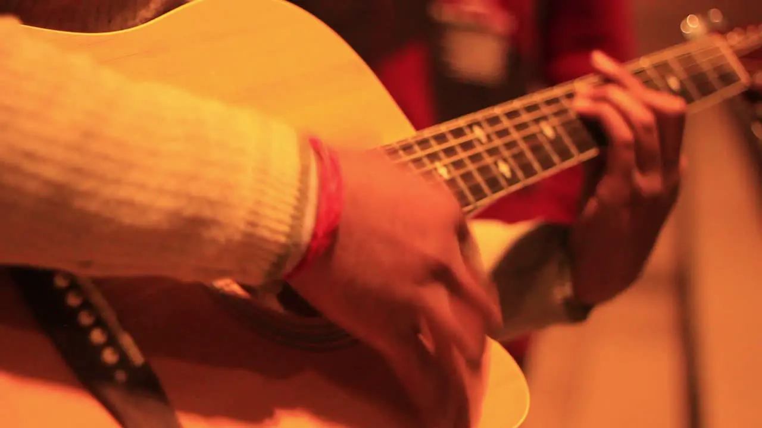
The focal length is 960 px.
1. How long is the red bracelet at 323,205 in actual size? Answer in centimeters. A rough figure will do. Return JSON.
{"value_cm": 7}
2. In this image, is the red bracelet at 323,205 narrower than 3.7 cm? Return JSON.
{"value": true}
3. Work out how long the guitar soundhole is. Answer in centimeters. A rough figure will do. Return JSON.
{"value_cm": 10}
